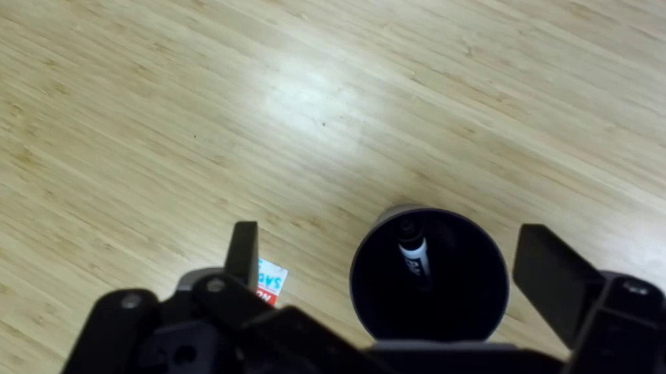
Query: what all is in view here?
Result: A dark round cup with a marker in it, part of a label with red and white on it, the black gripper fingers, and a wooden surface.
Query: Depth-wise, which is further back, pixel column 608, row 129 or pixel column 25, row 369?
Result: pixel column 25, row 369
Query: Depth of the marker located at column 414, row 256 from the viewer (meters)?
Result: 0.330 meters
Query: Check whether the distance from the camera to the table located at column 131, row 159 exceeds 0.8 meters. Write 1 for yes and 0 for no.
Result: 0
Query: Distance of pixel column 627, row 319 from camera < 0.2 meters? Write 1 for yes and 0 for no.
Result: 1
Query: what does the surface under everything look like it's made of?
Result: It looks like light wood, maybe bamboo, with visible grain.
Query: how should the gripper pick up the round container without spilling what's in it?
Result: grip the sides, keep it upright
